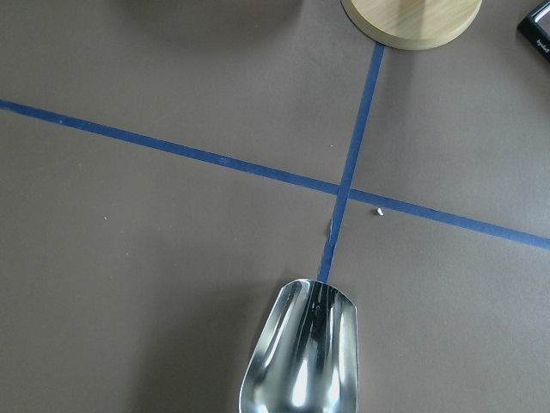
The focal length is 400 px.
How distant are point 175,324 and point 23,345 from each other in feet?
0.461

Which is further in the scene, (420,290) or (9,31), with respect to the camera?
(9,31)

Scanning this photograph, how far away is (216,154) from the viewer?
389mm

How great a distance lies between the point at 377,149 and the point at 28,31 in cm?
37.4

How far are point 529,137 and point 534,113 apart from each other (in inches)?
1.02

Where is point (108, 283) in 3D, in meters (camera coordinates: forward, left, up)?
(0.372, 0.157, -0.073)

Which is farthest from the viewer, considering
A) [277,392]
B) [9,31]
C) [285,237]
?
[9,31]

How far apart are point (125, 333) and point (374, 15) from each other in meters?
0.389

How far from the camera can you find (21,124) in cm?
39.2

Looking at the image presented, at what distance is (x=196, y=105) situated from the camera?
1.298 ft

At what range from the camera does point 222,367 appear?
36.3 cm

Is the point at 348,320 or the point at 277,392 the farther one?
the point at 348,320

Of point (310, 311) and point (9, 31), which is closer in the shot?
point (310, 311)

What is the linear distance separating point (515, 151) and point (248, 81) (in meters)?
0.274

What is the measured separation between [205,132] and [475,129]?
26.8cm

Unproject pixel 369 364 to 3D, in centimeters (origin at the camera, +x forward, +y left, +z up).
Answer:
(36.5, -8.5, -14.6)

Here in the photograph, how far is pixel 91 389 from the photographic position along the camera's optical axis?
1.180 feet

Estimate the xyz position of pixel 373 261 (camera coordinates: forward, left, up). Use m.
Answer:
(0.377, -0.092, -0.054)

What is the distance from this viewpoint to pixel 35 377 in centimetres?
36.0

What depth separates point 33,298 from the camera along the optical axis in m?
0.370

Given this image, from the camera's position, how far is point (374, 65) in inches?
15.86

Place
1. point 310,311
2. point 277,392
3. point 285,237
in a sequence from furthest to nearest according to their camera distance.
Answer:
point 285,237 → point 310,311 → point 277,392

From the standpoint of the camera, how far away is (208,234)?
0.379 metres
